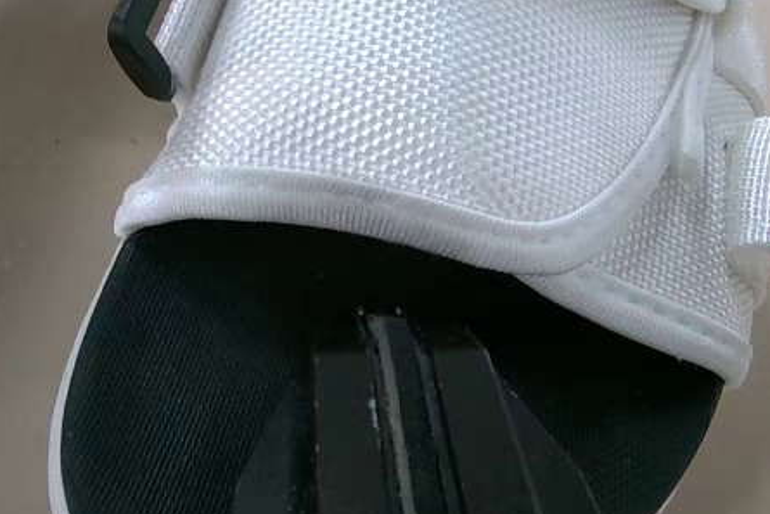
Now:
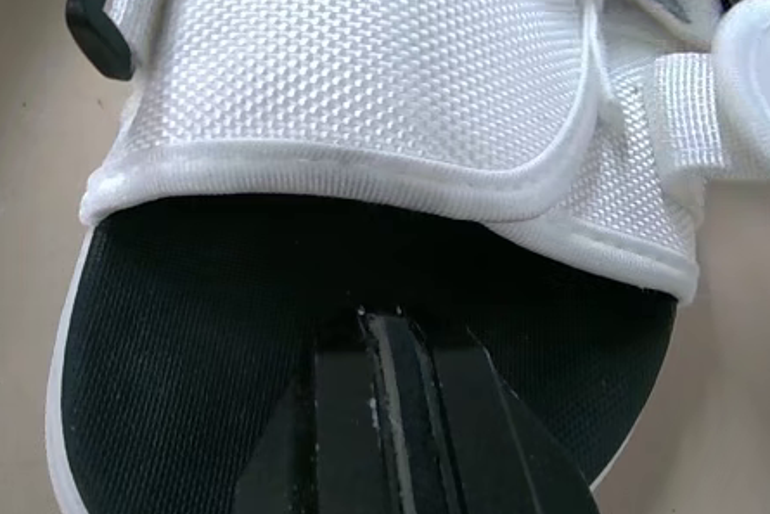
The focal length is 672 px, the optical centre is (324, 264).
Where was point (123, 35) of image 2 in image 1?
moved
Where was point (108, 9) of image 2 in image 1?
moved
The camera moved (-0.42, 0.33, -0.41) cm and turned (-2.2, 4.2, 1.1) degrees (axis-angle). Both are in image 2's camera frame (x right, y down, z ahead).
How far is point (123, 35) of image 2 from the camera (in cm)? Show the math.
In image 1: it moved, so can't triangulate
Depth ≈ 8.2 cm
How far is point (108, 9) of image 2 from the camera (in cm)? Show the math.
In image 1: it moved, so can't triangulate
Depth ≈ 7.8 cm
